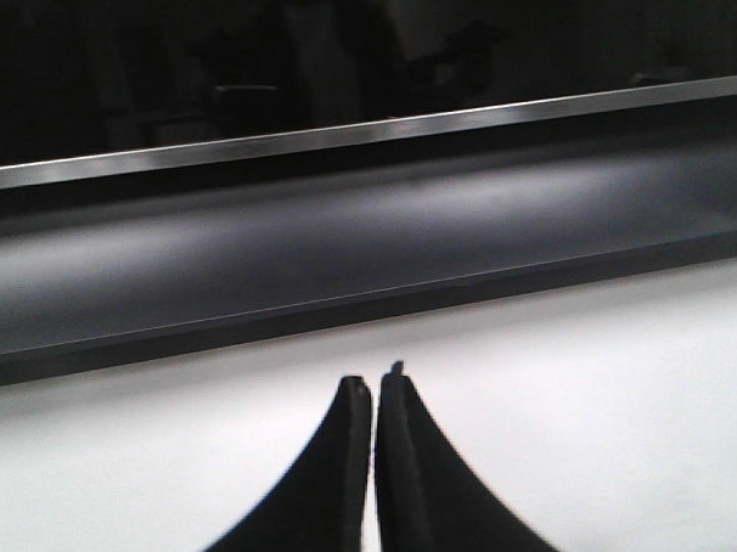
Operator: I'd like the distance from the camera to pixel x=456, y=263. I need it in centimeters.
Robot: Its depth is about 42.2 cm.
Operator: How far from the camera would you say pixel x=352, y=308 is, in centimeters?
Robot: Depth: 40.1 cm.
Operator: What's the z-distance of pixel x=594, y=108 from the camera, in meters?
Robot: Estimated at 0.403 m.
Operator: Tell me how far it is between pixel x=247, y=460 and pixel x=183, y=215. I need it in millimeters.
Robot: Best guess: 204 mm.
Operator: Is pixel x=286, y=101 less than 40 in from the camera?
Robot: Yes.
